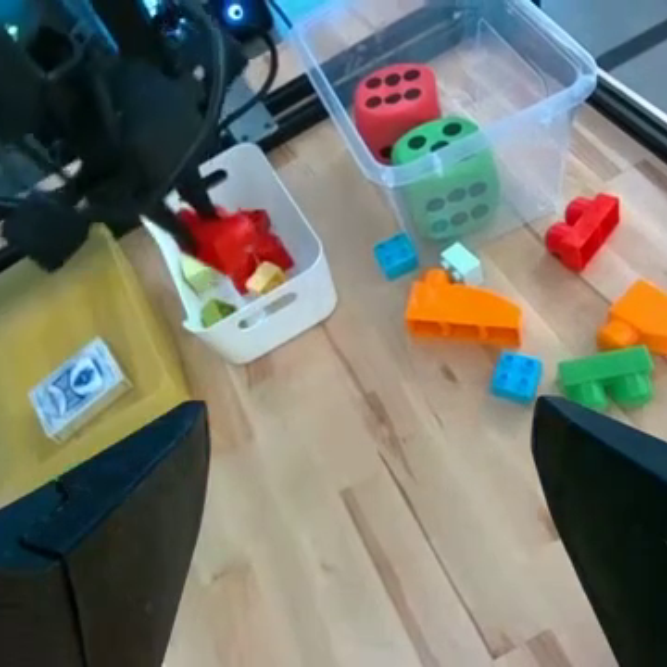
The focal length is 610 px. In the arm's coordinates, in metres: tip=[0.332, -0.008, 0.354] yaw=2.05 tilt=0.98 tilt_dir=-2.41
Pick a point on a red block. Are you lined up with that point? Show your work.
Red block: pixel (223, 236)
Going straight down, the gripper lands at: (529, 638)
Gap right in the picture ≈ -0.167 m
Gap up in the picture ≈ 0.262 m
Picture right, in the arm's axes = (cos(yaw), sin(yaw)) = (cos(2.05), sin(2.05)) = (-0.461, 0.887)
Picture up, in the arm's axes = (-sin(yaw), cos(yaw)) = (-0.887, -0.461)
Move = gap right · picture right + gap up · picture up = -0.167 · (-0.461, 0.887) + 0.262 · (-0.887, -0.461) = (-0.155, -0.269) m
Goal = tip + move = (0.332, -0.008) + (-0.155, -0.269) = (0.177, -0.277) m
Length of the move = √((-0.155)² + (-0.269)²) = 0.310 m
Lined up (within 0.02 m)? 0.310 ≥ 0.02, so no
